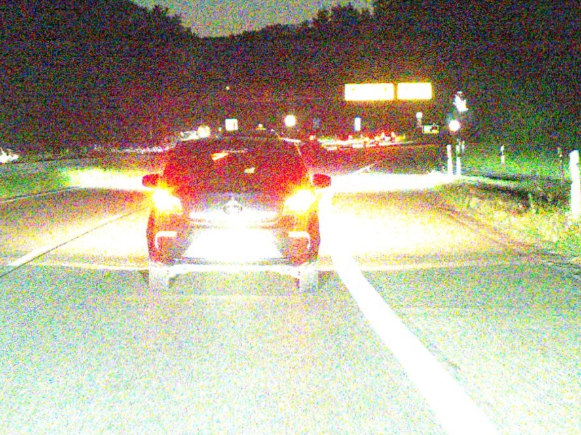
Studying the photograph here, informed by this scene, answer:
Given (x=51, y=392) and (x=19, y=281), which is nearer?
(x=51, y=392)

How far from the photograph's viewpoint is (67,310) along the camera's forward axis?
19.6 m

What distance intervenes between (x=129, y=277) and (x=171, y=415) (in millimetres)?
12283

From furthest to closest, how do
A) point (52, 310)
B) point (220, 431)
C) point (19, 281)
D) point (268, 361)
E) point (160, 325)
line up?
1. point (19, 281)
2. point (52, 310)
3. point (160, 325)
4. point (268, 361)
5. point (220, 431)

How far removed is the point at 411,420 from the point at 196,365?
9.74 feet

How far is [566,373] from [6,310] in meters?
6.34

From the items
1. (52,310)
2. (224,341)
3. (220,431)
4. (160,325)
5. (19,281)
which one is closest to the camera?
(220,431)

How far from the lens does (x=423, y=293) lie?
2222 cm

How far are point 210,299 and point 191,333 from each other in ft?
12.5

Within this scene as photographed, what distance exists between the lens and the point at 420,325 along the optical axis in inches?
720

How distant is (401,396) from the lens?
44.0 ft

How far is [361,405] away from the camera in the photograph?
1301 centimetres

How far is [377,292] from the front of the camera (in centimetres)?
2216

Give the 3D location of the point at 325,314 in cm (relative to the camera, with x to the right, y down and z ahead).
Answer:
(30, 84, 1947)

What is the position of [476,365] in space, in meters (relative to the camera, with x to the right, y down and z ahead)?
(1.26, 1.00, 15.29)

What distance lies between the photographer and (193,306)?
20.1 metres

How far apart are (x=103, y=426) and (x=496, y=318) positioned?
25.3 feet

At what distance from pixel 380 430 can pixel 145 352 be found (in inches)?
171

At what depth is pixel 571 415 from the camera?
499 inches

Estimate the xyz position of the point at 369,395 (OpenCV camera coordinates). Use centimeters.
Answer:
(47, 106, 1351)

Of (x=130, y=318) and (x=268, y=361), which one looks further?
(x=130, y=318)

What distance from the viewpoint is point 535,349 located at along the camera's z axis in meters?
16.5

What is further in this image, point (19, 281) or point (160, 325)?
point (19, 281)
